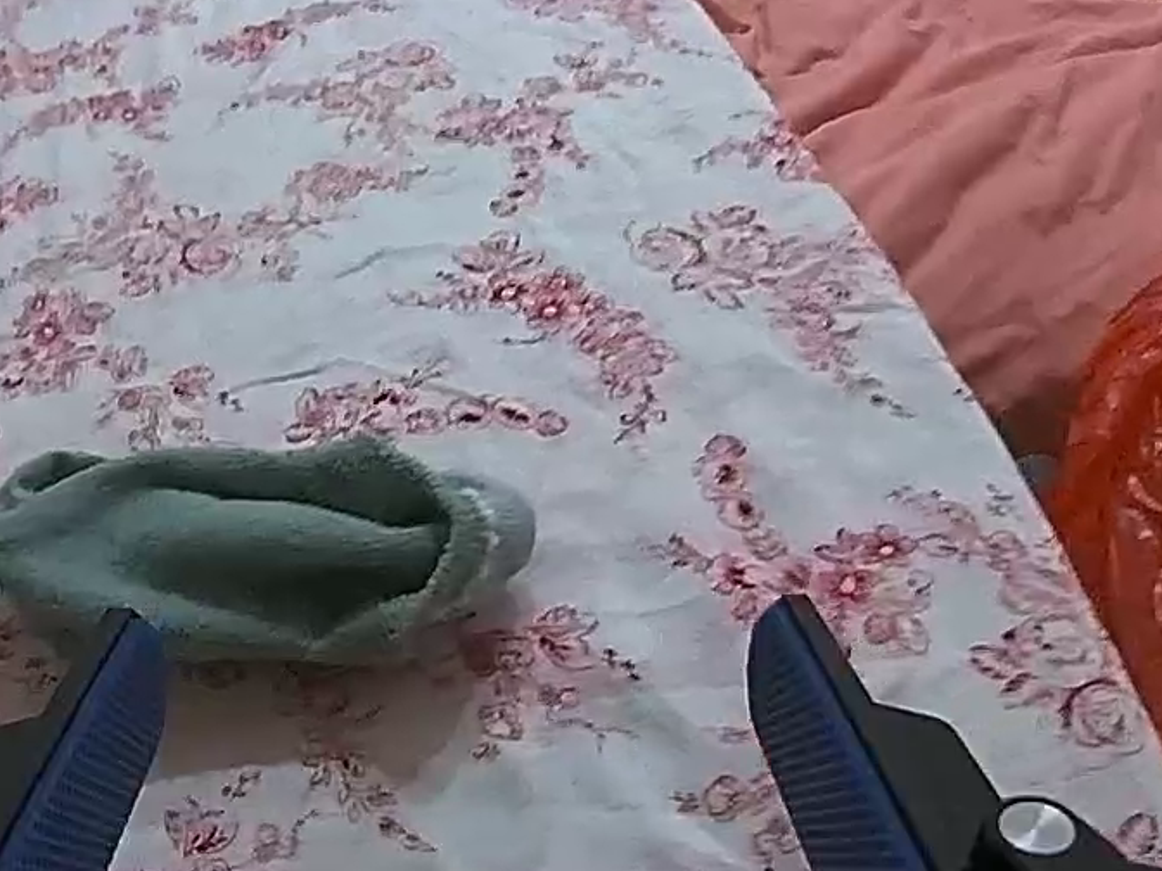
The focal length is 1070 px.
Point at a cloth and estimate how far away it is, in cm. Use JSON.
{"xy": [343, 548], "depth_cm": 17.8}
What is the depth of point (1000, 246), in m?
0.61
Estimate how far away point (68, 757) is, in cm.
9.0
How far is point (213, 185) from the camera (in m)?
0.30
